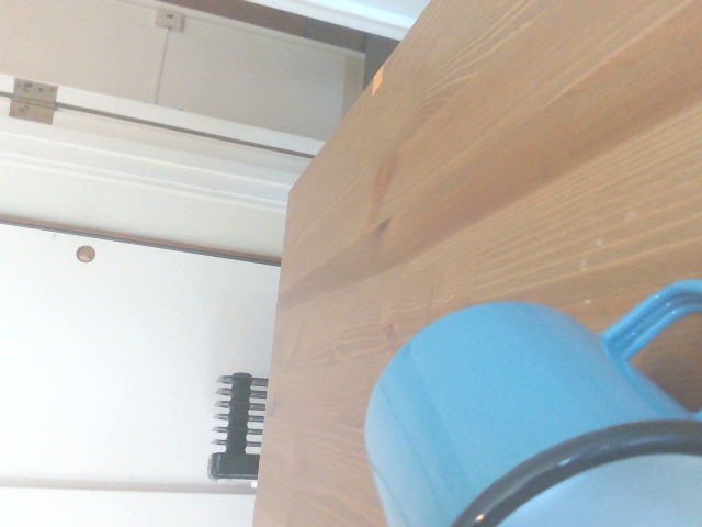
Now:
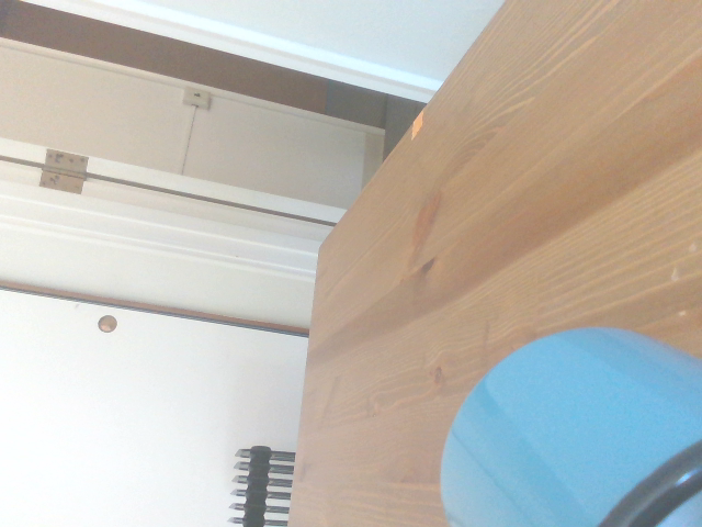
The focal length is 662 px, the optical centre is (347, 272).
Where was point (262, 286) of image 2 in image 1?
[241, 216]
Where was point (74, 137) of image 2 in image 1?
[43, 61]
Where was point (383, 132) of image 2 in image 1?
[363, 56]
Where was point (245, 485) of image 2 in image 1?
[227, 410]
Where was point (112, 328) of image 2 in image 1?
[90, 258]
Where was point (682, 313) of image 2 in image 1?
[587, 301]
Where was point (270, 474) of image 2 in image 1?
[251, 399]
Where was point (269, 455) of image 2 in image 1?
[250, 381]
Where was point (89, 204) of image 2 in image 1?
[61, 135]
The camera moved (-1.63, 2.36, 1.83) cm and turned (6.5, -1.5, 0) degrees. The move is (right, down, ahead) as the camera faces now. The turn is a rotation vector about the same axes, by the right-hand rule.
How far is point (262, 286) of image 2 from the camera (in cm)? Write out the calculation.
In image 1: (241, 216)
Lens distortion: small
With the camera's turn undone = (241, 216) rotated by (-6.5, 1.5, 0) degrees = (259, 291)
Shift in y = 291 − 286 = 5 px, too small to triangulate
Estimated depth ≈ 248.1 cm
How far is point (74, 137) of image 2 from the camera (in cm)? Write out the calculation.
In image 1: (43, 61)
Lens distortion: small
With the camera's turn undone = (43, 61) rotated by (-6.5, 1.5, 0) degrees = (72, 143)
Shift in y = 143 − 137 = 6 px, too small to triangulate
Estimated depth ≈ 292.5 cm
